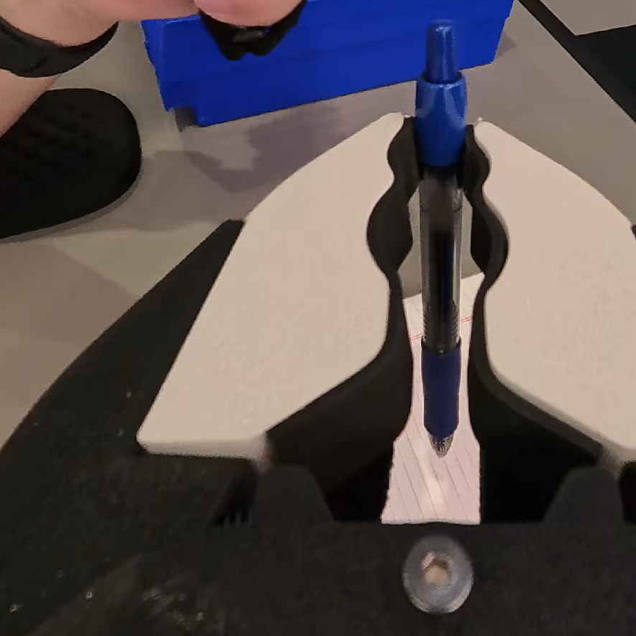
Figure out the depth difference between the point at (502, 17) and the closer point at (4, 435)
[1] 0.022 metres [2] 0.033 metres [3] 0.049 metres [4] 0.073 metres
4

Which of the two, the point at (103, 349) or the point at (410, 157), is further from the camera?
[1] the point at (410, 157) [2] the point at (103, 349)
1

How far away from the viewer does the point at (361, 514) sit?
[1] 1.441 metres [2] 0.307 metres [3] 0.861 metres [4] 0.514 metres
2

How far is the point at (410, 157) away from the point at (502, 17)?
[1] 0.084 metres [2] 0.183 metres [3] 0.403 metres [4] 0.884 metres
3

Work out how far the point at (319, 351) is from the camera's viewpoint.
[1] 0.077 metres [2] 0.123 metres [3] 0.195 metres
1

